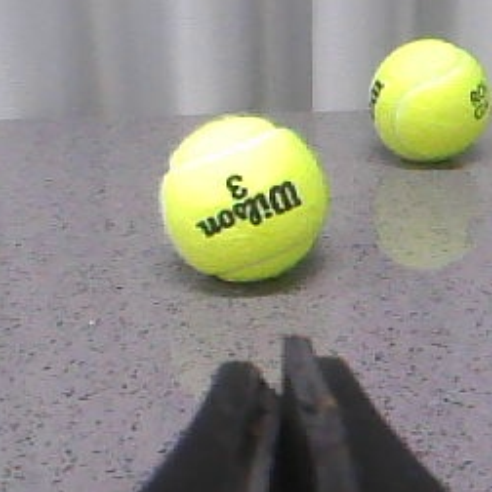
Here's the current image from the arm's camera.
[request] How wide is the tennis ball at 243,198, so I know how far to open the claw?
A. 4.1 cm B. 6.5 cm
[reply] B
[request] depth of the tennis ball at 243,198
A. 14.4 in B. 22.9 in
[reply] A
